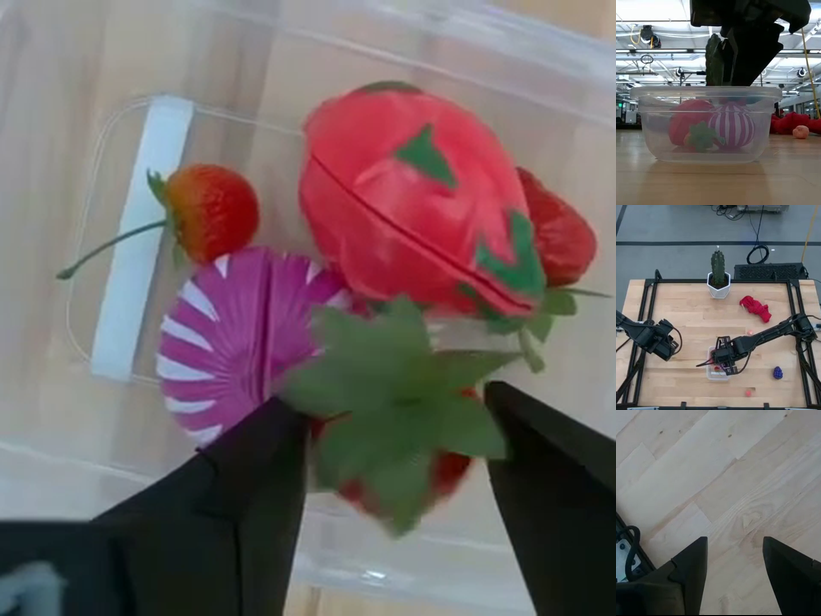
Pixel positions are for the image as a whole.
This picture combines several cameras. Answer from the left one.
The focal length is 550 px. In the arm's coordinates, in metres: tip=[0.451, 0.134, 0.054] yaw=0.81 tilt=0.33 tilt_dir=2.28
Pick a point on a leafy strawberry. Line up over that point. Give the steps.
Leafy strawberry: at (380, 427)
Where the gripper would land: (394, 404)
Error right in the picture ~ -0.006 m
Error up in the picture ~ 0.000 m
Picture right, in the arm's axes = (cos(yaw), sin(yaw)) = (cos(0.81), sin(0.81)) = (0.689, 0.724)
Picture up, in the arm's axes = (-sin(yaw), cos(yaw)) = (-0.724, 0.689)
Move = error right * picture right + error up * picture up = -0.006 * (0.689, 0.724) + 0.000 * (-0.724, 0.689) = (-0.004, -0.004) m
New position = tip + move = (0.451, 0.134) + (-0.004, -0.004) = (0.447, 0.130) m
Distance to move = sqrt((-0.004)**2 + (-0.004)**2) = 0.006 m
Lined up before moving (within 0.02 m)? 0.006 < 0.02, so yes
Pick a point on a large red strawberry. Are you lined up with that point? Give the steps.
Large red strawberry: at (416, 180)
Where the gripper would land: (394, 404)
Error right in the picture ~ 0.004 m
Error up in the picture ~ 0.044 m
Picture right, in the arm's axes = (cos(yaw), sin(yaw)) = (cos(0.81), sin(0.81)) = (0.689, 0.724)
Picture up, in the arm's axes = (-sin(yaw), cos(yaw)) = (-0.724, 0.689)
Move = error right * picture right + error up * picture up = 0.004 * (0.689, 0.724) + 0.044 * (-0.724, 0.689) = (-0.029, 0.033) m
New position = tip + move = (0.451, 0.134) + (-0.029, 0.033) = (0.422, 0.167) m
Distance to move = sqrt((-0.029)**2 + 0.033**2) = 0.044 m
Lined up (within 0.02 m)? 0.044 >= 0.02, so no
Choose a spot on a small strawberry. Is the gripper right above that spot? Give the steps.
Small strawberry: at (208, 204)
Where the gripper would land: (394, 404)
Error right in the picture ~ -0.043 m
Error up in the picture ~ 0.043 m
Picture right, in the arm's axes = (cos(yaw), sin(yaw)) = (cos(0.81), sin(0.81)) = (0.689, 0.724)
Picture up, in the arm's axes = (-sin(yaw), cos(yaw)) = (-0.724, 0.689)
Move = error right * picture right + error up * picture up = -0.043 * (0.689, 0.724) + 0.043 * (-0.724, 0.689) = (-0.061, -0.002) m
New position = tip + move = (0.451, 0.134) + (-0.061, -0.002) = (0.390, 0.132) m
Distance to move = sqrt((-0.061)**2 + (-0.002)**2) = 0.061 m
Lined up (within 0.02 m)? 0.061 >= 0.02, so no
